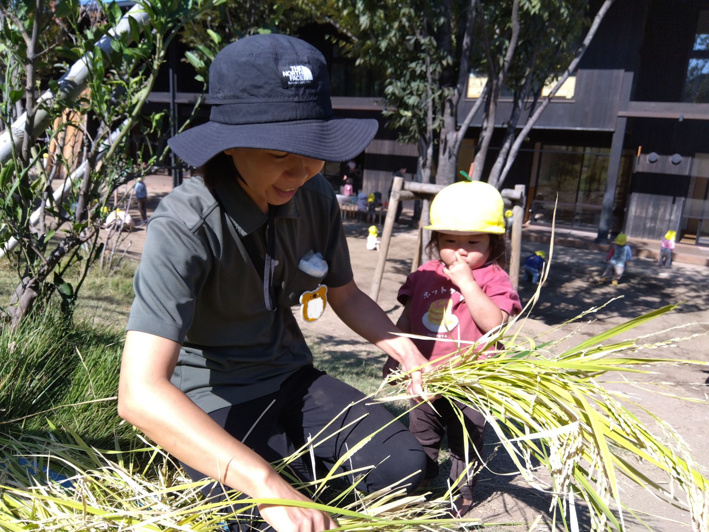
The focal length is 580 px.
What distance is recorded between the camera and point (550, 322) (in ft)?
22.3

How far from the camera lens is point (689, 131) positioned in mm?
12453

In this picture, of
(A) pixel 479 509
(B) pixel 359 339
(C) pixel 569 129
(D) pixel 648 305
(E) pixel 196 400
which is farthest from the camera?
(C) pixel 569 129

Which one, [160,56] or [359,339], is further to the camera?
[359,339]

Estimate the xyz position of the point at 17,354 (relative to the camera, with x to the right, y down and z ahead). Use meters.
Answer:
(-1.32, 0.34, 2.25)

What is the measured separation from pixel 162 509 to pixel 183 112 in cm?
1906

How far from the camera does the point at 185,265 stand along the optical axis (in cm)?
146

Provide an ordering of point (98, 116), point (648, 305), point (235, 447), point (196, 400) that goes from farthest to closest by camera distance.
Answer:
point (648, 305) > point (98, 116) > point (196, 400) > point (235, 447)

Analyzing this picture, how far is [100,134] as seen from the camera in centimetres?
281

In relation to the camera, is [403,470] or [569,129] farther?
[569,129]

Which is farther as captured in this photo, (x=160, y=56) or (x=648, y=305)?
(x=648, y=305)

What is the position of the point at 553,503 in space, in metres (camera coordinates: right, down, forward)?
(0.45, 0.53, 1.29)

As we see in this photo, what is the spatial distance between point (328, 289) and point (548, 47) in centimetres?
517

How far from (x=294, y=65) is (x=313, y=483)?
3.72 ft

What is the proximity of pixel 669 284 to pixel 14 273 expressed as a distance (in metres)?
9.29

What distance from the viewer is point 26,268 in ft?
9.29

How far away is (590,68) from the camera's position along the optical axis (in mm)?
12773

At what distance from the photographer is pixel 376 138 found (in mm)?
15555

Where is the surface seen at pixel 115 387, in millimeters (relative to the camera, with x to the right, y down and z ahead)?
(-976, 498, 2352)

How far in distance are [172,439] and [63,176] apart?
13814mm

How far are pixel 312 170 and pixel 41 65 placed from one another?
2.09 metres

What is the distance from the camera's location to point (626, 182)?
1364 cm

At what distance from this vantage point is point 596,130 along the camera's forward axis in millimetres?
12867
